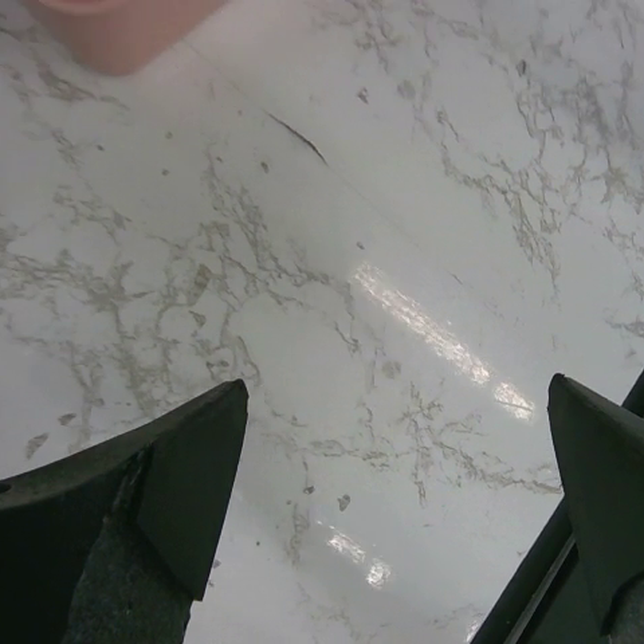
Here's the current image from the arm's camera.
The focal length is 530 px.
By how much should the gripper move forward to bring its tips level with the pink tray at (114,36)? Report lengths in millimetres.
201 mm forward.
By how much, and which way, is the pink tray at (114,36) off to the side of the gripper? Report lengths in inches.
Probably 6 in left.
